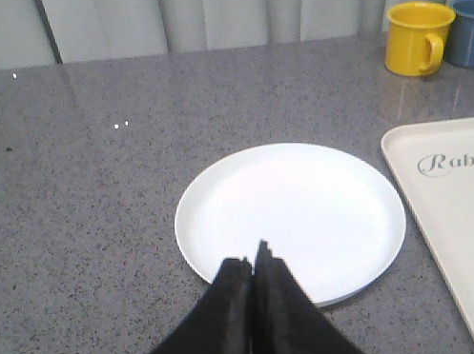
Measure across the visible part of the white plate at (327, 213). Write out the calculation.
Actual size ≈ 18.4 cm
Edge pixels: (182, 196), (401, 242)
Size in pixels = √((401 − 182)² + (242 − 196)²) = 224 px
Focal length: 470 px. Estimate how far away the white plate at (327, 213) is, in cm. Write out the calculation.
Depth = focal length × actual size / size in pixels = 470 × 18.4 / 224 = 38.6 cm
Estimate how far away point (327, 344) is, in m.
0.078
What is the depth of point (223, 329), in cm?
8.2
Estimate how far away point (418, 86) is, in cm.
56.0
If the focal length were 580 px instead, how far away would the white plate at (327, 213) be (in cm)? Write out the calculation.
Depth = focal length × actual size / size in pixels = 580 × 18.4 / 224 = 47.6 cm
